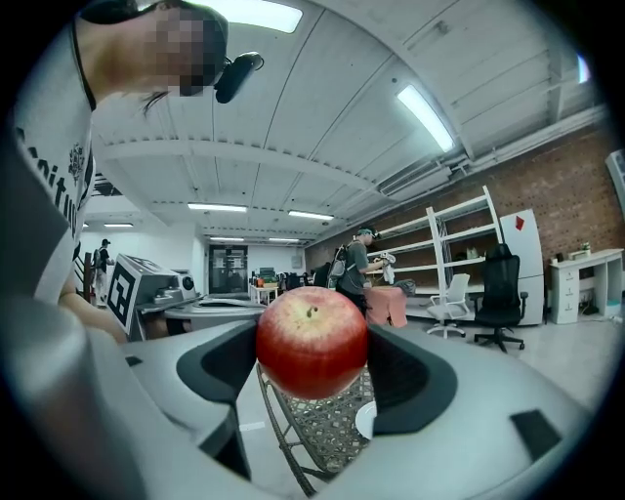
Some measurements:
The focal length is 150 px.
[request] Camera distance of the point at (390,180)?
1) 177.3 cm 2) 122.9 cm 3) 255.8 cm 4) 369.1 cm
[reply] 3
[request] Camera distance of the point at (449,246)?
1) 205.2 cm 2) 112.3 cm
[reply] 1
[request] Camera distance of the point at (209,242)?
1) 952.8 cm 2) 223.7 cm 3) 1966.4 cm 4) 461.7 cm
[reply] 4
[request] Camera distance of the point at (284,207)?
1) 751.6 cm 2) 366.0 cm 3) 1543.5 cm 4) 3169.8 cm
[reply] 2
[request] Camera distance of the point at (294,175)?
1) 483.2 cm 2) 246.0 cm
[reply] 2
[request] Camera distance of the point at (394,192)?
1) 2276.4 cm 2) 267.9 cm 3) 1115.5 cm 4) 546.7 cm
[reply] 2
